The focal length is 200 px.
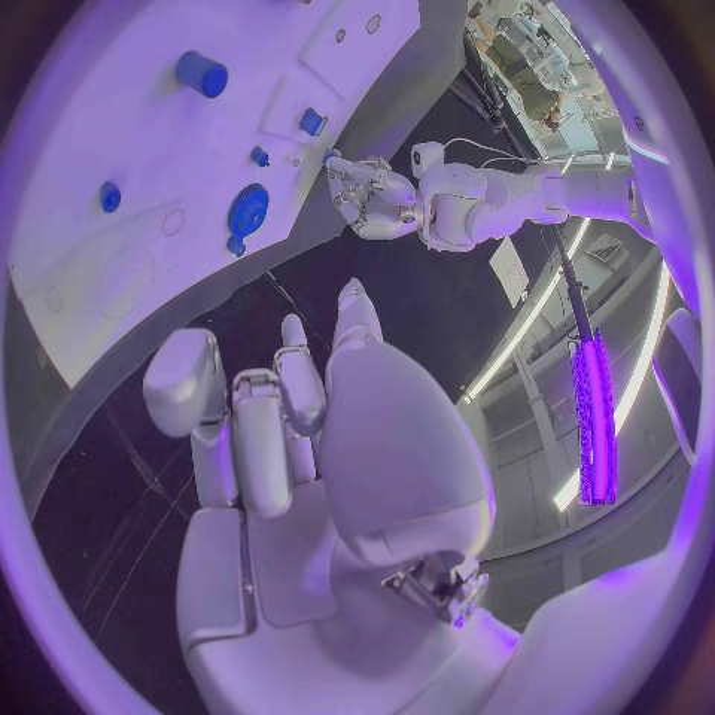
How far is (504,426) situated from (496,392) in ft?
1.651

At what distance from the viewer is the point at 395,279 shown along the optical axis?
937mm

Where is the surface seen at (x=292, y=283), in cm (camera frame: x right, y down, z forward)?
(-29.6, -29.9, 97.7)

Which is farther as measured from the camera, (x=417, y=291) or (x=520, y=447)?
(x=520, y=447)

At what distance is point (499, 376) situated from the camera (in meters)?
2.697

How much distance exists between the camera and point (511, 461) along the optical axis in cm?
211.9

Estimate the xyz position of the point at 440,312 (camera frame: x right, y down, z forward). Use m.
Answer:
(0.471, -0.187, 0.984)

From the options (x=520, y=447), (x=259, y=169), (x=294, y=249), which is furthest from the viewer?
(x=520, y=447)

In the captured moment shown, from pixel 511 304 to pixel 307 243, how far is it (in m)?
1.166

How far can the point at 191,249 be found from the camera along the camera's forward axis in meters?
0.166

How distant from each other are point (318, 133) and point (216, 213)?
0.154 metres

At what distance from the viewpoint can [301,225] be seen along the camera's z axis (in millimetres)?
394

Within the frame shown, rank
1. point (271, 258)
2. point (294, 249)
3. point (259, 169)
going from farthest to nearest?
1. point (294, 249)
2. point (271, 258)
3. point (259, 169)

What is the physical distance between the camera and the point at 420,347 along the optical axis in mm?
1034

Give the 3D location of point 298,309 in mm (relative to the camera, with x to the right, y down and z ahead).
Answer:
(-266, -195, 996)

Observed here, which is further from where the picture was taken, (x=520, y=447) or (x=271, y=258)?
(x=520, y=447)

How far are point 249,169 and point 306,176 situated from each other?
13.2 cm

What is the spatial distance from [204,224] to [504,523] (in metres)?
3.538

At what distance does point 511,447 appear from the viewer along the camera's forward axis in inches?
85.12

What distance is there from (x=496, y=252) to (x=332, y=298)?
3.062 feet

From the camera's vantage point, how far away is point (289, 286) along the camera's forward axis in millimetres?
981

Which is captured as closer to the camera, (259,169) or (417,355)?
(259,169)

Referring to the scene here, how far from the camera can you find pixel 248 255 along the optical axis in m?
0.291
